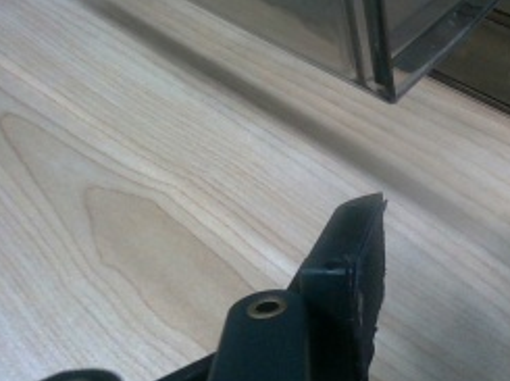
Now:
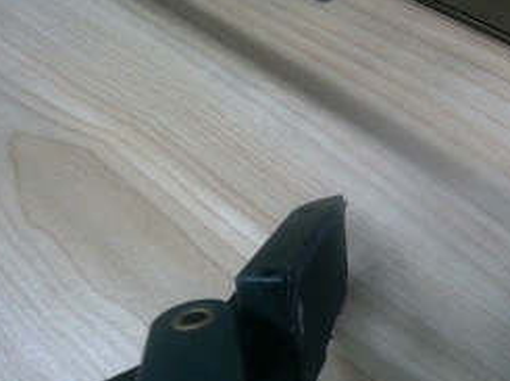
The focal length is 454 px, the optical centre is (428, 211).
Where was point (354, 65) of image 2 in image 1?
[379, 130]
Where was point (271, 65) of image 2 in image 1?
[307, 129]
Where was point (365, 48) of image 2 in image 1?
[387, 116]
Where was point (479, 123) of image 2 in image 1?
[486, 181]
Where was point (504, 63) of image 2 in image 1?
[506, 130]
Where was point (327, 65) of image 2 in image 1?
[355, 130]
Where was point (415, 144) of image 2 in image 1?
[432, 198]
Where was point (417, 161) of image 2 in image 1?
[434, 212]
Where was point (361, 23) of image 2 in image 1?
hidden
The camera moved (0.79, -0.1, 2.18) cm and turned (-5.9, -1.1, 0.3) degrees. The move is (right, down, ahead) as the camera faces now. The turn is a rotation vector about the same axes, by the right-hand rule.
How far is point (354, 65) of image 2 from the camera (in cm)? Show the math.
Same point in image 1: (379, 130)
Lens distortion: small
With the camera's turn undone = (379, 130) rotated by (5.9, 1.1, -0.3) degrees = (386, 81)
Disparity in x = 386 - 354 = 32 px
Pixels from centre = 386 - 428 = -42 px
Depth = (focal length · move right - pixels from centre · move ahead) / disparity = (454 · 0.79 - (-42) · 2.18) / 32 = (358.66 - (-91.56)) / 32 = 450.22 / 32 = 14.1 cm
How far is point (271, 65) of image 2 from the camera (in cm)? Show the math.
Same point in image 1: (307, 129)
Lens distortion: small
With the camera's turn undone = (307, 129) rotated by (5.9, 1.1, -0.3) degrees = (313, 81)
Disparity in x = 313 - 271 = 42 px
Pixels from centre = 313 - 428 = -115 px
Depth = (focal length · move right - pixels from centre · move ahead) / disparity = (454 · 0.79 - (-115) · 2.18) / 42 = (358.66 - (-250.7)) / 42 = 609.36 / 42 = 14.5 cm
